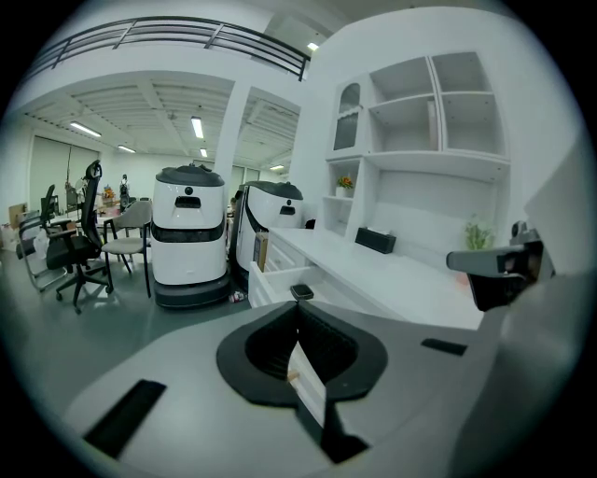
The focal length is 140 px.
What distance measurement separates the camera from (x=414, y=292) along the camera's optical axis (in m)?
0.330

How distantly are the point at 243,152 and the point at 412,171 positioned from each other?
14.490 ft

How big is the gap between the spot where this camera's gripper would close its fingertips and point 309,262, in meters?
0.431

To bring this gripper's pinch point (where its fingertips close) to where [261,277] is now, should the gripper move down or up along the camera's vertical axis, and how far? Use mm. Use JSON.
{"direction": "down", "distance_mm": 55}

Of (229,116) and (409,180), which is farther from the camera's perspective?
(229,116)

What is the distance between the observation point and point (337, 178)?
3.173ft

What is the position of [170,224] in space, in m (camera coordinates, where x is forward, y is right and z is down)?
(0.732, -0.825, -0.071)

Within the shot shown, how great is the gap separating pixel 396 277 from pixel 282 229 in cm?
64.5

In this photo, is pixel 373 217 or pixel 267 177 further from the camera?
pixel 267 177

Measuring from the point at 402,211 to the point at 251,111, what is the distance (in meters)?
2.945

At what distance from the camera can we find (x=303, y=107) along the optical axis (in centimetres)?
160.8

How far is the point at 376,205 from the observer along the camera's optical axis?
2.829ft

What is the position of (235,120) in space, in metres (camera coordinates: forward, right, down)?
(1.320, -0.730, -1.363)

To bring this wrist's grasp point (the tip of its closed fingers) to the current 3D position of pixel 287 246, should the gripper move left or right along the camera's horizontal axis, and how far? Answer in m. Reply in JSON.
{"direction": "left", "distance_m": 0.051}

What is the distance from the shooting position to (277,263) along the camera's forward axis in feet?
2.404

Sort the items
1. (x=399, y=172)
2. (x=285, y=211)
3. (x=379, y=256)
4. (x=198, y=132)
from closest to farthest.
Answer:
1. (x=379, y=256)
2. (x=399, y=172)
3. (x=285, y=211)
4. (x=198, y=132)

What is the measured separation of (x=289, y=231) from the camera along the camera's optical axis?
811 mm

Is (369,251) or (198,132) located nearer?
(369,251)

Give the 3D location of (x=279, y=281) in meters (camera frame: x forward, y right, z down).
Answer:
(0.451, -0.058, 0.153)

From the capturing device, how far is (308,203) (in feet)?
4.905

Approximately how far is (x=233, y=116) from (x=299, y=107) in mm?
1012

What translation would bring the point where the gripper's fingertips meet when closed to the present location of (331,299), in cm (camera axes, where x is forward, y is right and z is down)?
(35.9, 11.5, 17.5)

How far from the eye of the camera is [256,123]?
2455 mm

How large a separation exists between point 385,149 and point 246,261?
1421 mm

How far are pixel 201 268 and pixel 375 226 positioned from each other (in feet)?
4.211

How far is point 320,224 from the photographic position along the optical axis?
3.359 feet

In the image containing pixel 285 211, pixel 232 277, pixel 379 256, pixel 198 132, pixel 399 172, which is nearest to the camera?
pixel 379 256
